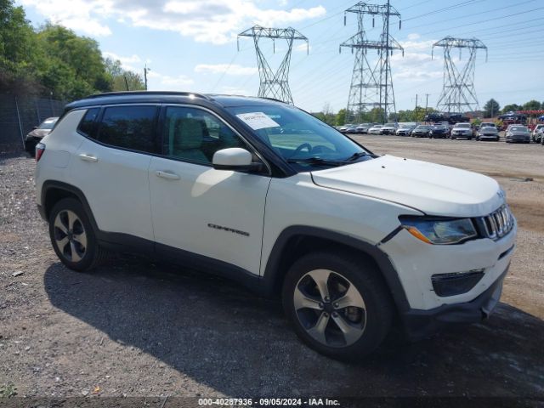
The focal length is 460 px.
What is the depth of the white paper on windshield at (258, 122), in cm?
372.3
